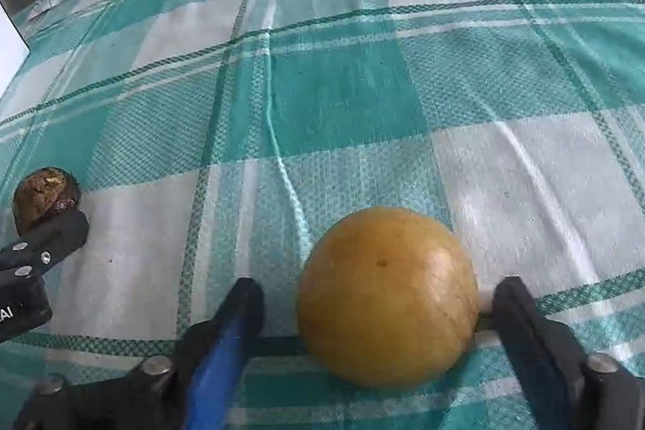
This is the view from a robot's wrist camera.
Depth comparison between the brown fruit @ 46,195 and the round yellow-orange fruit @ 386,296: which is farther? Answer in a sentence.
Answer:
From the camera's viewpoint, the farther of the brown fruit @ 46,195 and the round yellow-orange fruit @ 386,296 is the brown fruit.
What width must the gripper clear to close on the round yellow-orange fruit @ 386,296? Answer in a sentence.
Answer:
A gripper closing on the round yellow-orange fruit @ 386,296 needs an opening of about 45 mm.
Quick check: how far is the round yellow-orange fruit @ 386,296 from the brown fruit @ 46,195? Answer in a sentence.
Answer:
The direct distance between the round yellow-orange fruit @ 386,296 and the brown fruit @ 46,195 works out to 172 mm.
